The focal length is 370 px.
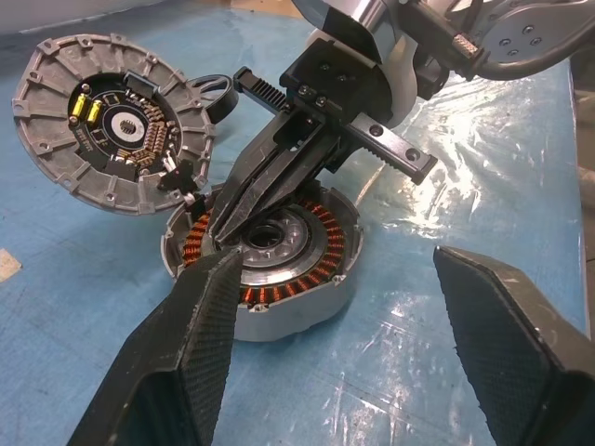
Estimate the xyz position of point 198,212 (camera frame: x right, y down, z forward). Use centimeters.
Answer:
(-5.3, -0.9, 19.0)

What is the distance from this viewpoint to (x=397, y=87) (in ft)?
0.546

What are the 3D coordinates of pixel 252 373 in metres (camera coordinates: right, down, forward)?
(-0.020, 0.061, 0.153)

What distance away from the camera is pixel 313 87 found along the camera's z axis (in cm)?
15.8

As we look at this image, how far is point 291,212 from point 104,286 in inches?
4.16

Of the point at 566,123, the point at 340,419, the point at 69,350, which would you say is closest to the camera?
the point at 340,419

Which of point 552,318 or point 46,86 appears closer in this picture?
point 552,318

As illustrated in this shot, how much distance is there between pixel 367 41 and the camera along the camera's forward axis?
0.133m

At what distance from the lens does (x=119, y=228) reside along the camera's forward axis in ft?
0.732

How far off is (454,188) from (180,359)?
231 mm

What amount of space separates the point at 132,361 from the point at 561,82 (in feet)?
1.636

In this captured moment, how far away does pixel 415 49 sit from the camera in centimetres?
15.9

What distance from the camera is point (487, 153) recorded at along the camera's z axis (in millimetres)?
282

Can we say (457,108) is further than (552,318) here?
Yes

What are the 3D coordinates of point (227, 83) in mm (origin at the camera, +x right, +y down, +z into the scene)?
(-62, -124, 306)

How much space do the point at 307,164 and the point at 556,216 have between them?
0.170m

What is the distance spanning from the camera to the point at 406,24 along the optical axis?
0.436 feet

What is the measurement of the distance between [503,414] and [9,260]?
24.5 centimetres

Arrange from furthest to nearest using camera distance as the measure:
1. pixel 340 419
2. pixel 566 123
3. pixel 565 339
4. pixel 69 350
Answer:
pixel 566 123
pixel 69 350
pixel 340 419
pixel 565 339

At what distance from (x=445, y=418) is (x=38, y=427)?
6.17 inches

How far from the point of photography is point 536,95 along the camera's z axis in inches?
14.42

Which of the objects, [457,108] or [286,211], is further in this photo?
[457,108]

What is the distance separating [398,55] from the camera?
6.00 inches
